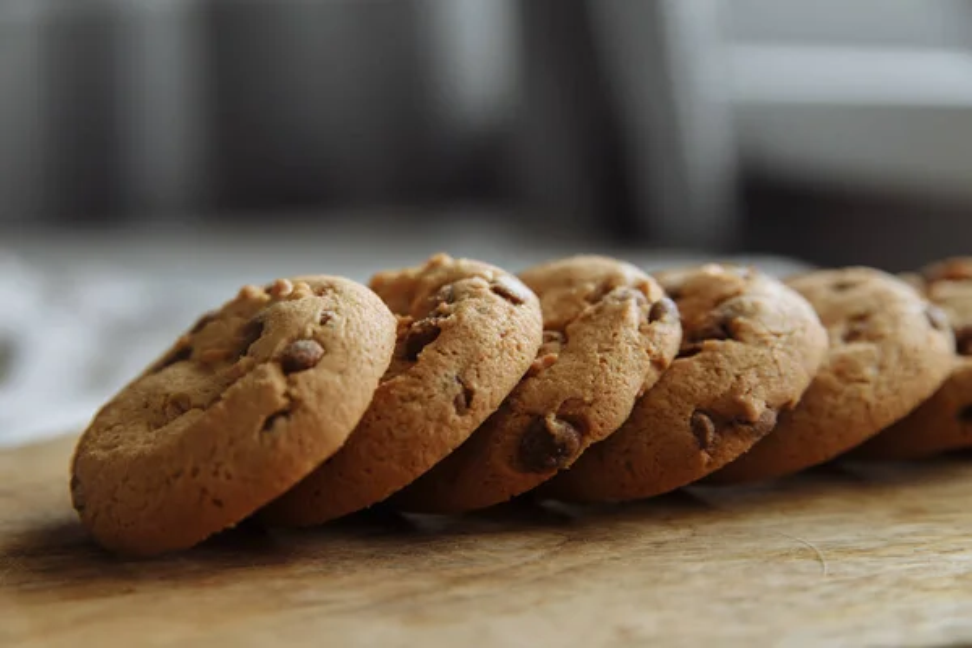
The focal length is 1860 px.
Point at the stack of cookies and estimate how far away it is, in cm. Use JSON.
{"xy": [519, 391], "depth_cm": 30.2}
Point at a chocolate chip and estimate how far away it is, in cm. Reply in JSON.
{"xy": [549, 444], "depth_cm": 29.5}
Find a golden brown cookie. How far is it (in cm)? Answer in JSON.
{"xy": [230, 413], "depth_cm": 28.3}
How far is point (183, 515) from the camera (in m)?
0.282
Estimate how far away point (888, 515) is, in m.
0.312
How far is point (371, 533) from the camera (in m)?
0.302
